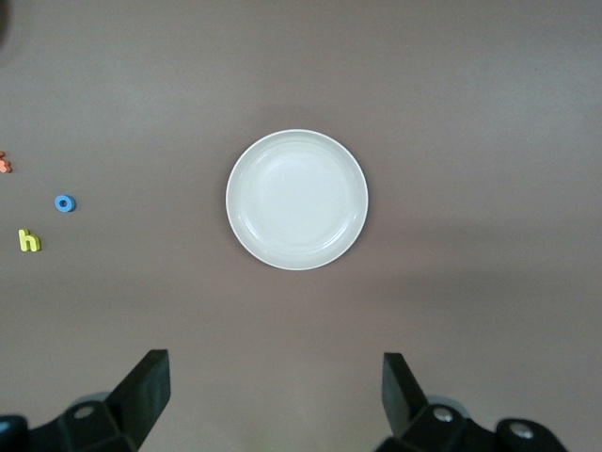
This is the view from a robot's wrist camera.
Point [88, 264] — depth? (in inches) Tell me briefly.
It's roughly 22.0 in from the lens.
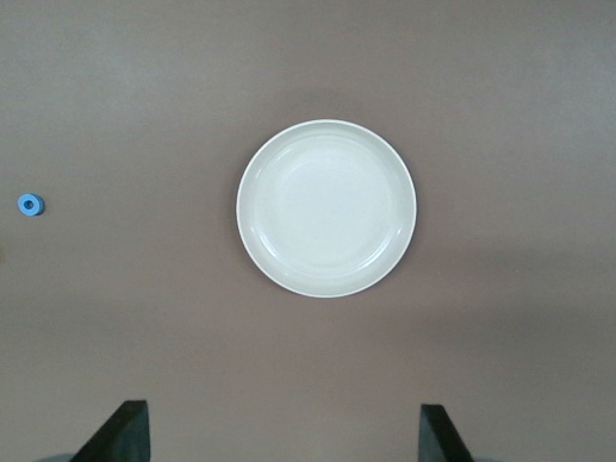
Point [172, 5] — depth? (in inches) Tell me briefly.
It's roughly 19.7 in from the lens.
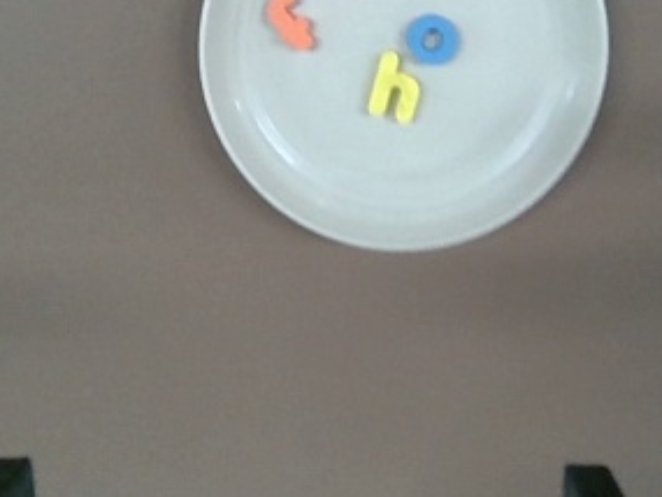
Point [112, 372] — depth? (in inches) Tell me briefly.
It's roughly 20.6 in from the lens.
